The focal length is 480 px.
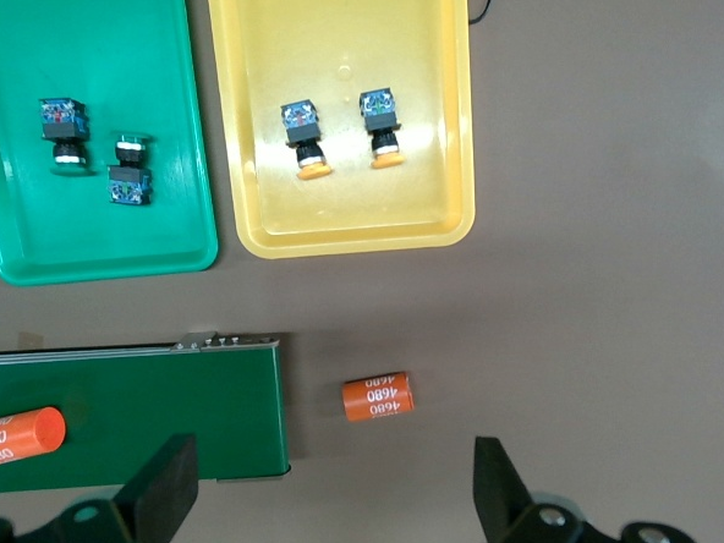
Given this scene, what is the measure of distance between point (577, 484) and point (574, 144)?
0.433 meters

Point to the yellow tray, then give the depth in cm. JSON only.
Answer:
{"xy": [357, 236], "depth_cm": 54.4}

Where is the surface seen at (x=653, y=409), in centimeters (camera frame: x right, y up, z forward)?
(37.3, -17.6, 59.2)

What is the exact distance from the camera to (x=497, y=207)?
548 mm

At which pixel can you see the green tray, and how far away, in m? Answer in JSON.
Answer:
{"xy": [100, 259], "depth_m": 0.556}

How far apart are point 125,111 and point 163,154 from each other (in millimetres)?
61

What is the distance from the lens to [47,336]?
571 millimetres

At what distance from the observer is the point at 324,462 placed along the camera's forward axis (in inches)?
23.66

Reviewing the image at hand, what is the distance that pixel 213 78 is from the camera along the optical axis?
52.4cm

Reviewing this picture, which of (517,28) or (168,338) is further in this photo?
(168,338)

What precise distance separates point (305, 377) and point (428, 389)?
0.504ft

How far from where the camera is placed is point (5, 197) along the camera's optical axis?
1.767 feet

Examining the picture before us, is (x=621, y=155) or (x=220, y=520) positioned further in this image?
(x=220, y=520)

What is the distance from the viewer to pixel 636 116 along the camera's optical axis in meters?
0.532

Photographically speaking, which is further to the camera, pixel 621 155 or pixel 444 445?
pixel 444 445

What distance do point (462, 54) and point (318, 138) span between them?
0.587 feet

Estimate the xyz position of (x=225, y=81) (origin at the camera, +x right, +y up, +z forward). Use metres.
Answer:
(-0.145, 0.202, 0.505)

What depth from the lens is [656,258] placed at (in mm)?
559

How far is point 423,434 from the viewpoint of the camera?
1.953 ft
